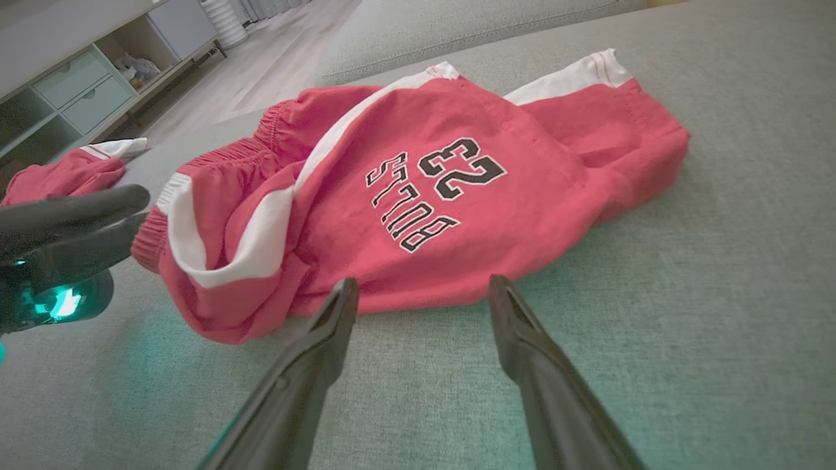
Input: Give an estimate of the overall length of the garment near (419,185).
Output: It's about 247 mm long.
